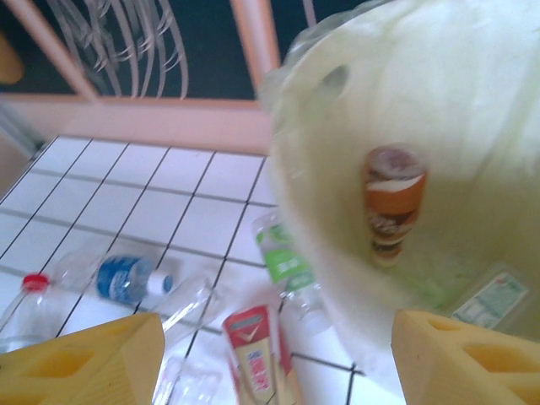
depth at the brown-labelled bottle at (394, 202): 32 centimetres
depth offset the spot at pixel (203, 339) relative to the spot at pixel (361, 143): 11 centimetres
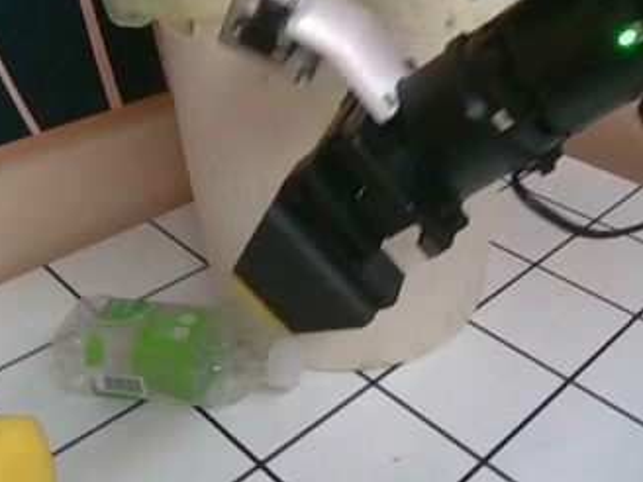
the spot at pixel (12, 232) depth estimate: 68 centimetres
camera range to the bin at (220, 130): 48 centimetres
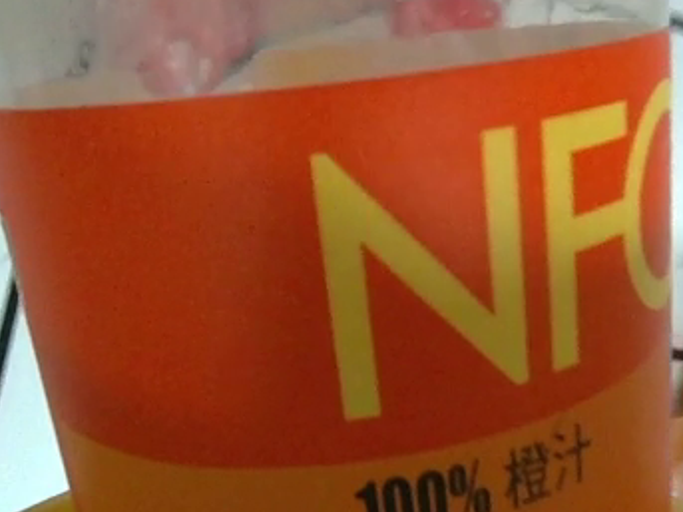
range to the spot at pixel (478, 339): 5 centimetres
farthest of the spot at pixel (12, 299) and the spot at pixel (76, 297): the spot at pixel (12, 299)
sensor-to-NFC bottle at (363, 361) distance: 5 centimetres
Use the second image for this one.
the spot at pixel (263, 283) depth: 31 centimetres
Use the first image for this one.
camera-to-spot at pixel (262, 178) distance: 56 centimetres
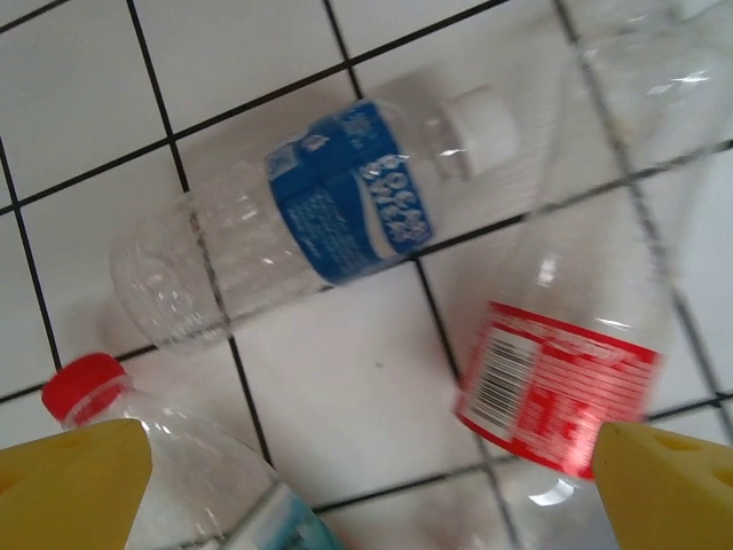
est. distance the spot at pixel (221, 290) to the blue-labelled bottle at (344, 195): 7 centimetres
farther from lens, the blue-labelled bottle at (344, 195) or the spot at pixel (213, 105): the spot at pixel (213, 105)
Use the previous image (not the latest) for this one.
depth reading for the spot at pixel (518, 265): 5 centimetres
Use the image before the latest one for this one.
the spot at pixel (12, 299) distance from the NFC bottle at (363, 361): 19 centimetres
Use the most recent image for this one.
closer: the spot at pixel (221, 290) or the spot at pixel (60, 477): the spot at pixel (60, 477)
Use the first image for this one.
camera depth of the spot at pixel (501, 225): 36 centimetres
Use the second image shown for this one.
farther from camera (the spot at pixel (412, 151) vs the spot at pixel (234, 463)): the spot at pixel (234, 463)
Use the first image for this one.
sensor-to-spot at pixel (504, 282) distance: 34 centimetres
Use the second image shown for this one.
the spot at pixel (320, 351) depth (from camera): 56 centimetres
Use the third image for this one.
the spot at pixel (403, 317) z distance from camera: 5 centimetres
